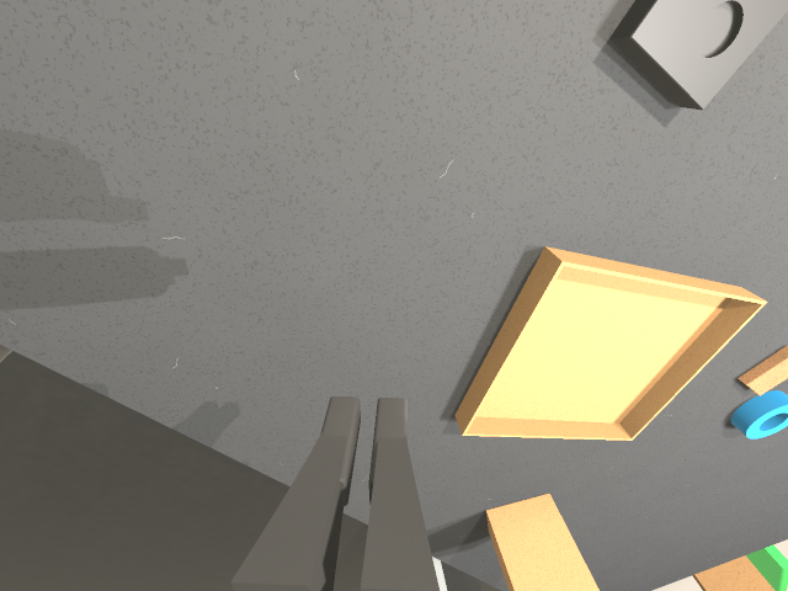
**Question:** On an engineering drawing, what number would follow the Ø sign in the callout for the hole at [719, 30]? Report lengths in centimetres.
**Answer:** Around 2 cm.

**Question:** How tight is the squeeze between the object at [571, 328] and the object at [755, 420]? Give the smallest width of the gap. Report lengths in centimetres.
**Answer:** Around 15 cm.

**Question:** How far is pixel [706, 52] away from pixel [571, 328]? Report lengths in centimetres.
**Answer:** Around 19 cm.

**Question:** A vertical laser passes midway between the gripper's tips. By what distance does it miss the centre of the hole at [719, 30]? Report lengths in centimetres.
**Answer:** Around 21 cm.

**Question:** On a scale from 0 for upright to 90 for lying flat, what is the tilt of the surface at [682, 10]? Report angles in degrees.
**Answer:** Around 90 deg.

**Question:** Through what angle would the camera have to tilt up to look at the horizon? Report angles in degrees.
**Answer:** Around 55 deg.

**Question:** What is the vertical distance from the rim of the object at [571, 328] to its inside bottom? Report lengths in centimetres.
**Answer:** Around 2 cm.

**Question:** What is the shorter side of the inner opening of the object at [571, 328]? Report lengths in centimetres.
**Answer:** Around 17 cm.

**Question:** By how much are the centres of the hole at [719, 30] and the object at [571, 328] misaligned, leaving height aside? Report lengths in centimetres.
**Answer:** Around 23 cm.

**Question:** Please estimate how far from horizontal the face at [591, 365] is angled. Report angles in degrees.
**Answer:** Around 0 deg.

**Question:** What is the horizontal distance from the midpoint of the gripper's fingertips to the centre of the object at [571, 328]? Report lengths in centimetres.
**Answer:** Around 25 cm.

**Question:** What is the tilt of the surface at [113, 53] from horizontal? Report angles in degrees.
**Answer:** Around 0 deg.

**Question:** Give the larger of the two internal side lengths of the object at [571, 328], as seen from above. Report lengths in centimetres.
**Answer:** Around 19 cm.

